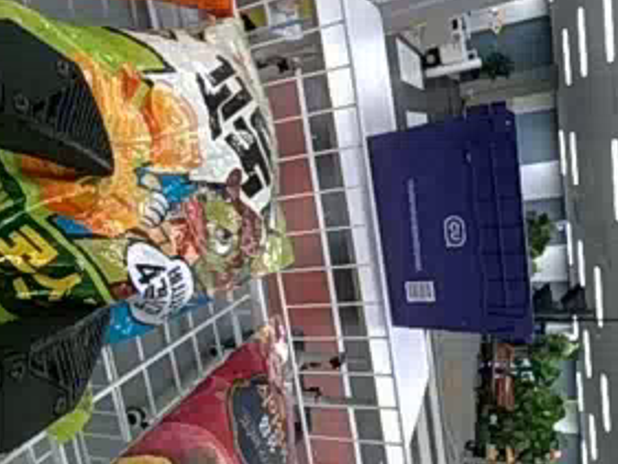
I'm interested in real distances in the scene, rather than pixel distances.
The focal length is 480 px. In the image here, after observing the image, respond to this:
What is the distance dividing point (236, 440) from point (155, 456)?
0.048 metres

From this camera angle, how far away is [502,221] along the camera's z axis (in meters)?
1.088

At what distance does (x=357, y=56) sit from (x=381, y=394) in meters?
0.824

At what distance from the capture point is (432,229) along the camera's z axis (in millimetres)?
1161

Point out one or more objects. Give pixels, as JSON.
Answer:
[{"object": "green snack bag", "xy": [185, 106]}]

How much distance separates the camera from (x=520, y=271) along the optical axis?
43.02 inches

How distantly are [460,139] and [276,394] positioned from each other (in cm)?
92.2

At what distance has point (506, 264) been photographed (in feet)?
3.616

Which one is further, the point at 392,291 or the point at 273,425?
the point at 392,291

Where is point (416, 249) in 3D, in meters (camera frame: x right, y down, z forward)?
(0.261, 0.043, 1.188)

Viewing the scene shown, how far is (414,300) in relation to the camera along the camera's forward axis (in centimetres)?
122.0

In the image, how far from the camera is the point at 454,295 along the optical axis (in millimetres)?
1171

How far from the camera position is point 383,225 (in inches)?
47.68

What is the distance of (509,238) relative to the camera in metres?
1.089

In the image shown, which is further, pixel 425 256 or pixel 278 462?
pixel 425 256

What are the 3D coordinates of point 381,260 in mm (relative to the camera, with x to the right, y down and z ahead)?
(182, 73, 1232)

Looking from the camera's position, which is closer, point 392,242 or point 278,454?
point 278,454

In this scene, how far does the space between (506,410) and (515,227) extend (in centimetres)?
975.9
